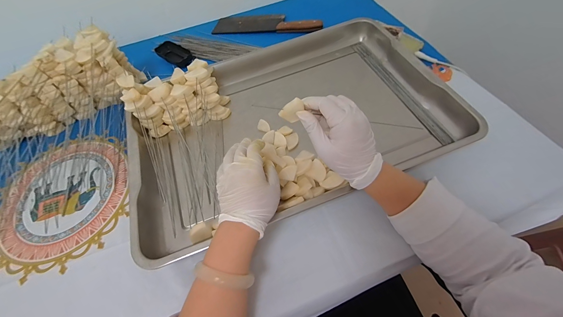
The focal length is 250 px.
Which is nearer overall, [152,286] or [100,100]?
[152,286]

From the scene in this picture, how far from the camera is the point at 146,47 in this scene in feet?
2.335

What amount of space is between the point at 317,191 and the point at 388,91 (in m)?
0.285

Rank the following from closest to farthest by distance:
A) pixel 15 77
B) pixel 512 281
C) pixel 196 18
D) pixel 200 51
pixel 512 281 < pixel 15 77 < pixel 200 51 < pixel 196 18

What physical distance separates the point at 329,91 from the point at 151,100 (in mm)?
370

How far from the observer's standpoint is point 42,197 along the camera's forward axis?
0.466 metres

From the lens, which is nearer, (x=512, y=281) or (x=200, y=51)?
(x=512, y=281)

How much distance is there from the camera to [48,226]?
1.423ft

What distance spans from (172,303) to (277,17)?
0.734m

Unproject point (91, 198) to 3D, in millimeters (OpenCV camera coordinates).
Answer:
(-349, 73, 459)

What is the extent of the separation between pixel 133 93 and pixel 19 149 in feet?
0.994

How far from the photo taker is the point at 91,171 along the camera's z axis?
0.488 m

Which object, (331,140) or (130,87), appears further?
(130,87)

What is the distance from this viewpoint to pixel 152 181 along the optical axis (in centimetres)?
43.1

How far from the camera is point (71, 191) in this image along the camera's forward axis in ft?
1.550

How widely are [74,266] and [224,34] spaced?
63.1 centimetres

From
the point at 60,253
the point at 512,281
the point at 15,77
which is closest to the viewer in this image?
the point at 512,281

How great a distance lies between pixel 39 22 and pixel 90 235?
1.939ft

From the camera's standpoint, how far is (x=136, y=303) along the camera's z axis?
358mm

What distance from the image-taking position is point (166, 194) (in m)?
0.444

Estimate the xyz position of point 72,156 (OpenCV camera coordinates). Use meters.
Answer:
(-0.423, -0.004, 0.505)

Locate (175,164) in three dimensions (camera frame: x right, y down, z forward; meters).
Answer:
(-0.203, 0.011, 0.480)

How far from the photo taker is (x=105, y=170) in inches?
19.21
